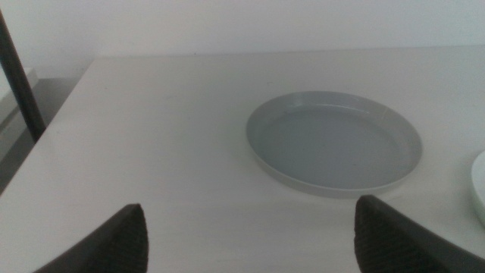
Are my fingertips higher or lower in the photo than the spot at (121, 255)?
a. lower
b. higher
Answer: b. higher
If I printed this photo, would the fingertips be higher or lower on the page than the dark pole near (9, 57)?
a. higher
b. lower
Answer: b. lower
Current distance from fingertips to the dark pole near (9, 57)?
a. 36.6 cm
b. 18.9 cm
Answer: a. 36.6 cm
